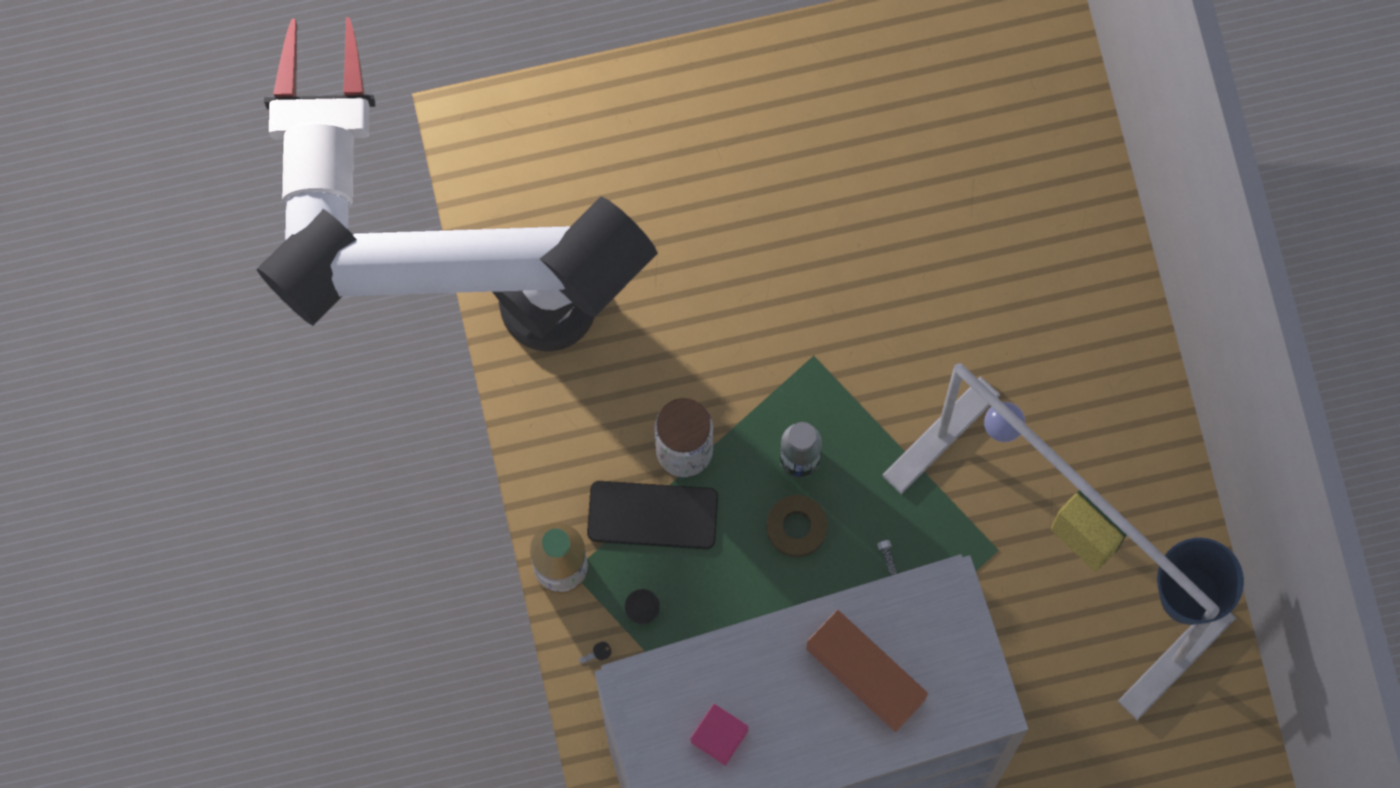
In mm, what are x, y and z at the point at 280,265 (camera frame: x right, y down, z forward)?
(-430, -132, 3996)

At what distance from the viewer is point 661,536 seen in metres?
4.36

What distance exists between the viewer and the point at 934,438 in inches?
172.56

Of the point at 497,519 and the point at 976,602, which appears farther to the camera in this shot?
the point at 497,519

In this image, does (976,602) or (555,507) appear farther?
(555,507)

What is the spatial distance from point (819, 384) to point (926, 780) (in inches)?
22.80

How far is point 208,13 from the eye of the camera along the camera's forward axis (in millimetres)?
5483

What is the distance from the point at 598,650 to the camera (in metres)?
4.34

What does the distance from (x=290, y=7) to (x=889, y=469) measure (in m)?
1.50

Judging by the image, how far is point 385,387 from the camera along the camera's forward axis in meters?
5.36

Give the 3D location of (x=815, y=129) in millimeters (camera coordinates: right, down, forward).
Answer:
(133, -304, 4479)

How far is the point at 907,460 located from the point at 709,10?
50.48 inches

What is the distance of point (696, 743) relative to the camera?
3.71m

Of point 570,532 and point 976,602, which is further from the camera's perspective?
point 570,532

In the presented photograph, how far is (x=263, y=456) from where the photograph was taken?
5340mm

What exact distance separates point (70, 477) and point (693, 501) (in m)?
1.29

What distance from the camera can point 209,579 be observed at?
208.74 inches
